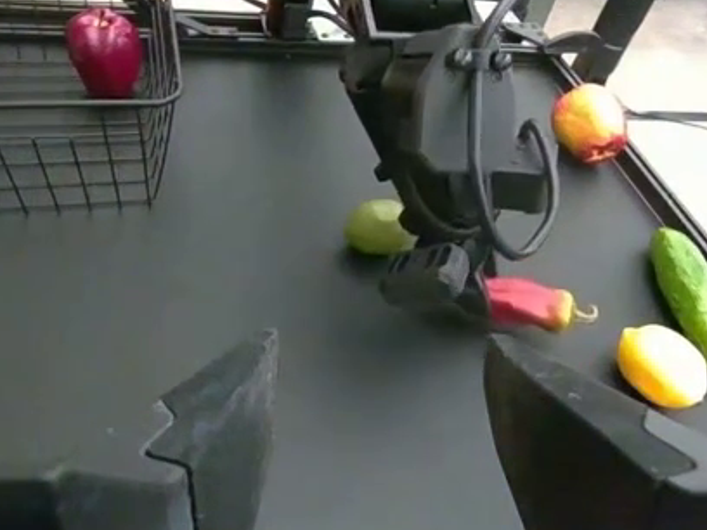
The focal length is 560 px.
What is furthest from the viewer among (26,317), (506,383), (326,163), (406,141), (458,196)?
(326,163)

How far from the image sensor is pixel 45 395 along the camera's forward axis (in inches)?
14.78

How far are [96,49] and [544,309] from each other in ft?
1.55

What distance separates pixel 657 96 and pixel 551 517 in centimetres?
300.6

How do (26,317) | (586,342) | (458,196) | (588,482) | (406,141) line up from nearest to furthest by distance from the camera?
1. (588,482)
2. (406,141)
3. (458,196)
4. (26,317)
5. (586,342)

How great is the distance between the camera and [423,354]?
0.45 metres

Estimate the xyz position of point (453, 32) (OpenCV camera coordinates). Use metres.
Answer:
(0.052, -0.122, 0.293)

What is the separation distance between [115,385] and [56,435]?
0.157ft

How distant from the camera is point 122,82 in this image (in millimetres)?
556

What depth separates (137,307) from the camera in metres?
0.43

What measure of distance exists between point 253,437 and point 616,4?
7.380 ft

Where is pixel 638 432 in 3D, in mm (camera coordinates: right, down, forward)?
(34, 20, 67)

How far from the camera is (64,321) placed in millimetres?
414

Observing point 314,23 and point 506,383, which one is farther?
point 314,23

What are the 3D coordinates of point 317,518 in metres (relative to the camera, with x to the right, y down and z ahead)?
(-0.023, 0.162, 0.358)

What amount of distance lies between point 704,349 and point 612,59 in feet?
6.14

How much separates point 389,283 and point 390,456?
0.404 ft

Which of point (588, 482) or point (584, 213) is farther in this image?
point (584, 213)

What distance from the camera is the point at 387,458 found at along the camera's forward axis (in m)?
0.39

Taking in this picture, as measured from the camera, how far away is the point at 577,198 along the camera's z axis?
2.023 ft

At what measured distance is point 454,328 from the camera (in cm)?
47.3

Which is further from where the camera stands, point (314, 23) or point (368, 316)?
point (314, 23)

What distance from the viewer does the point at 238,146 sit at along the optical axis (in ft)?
1.89
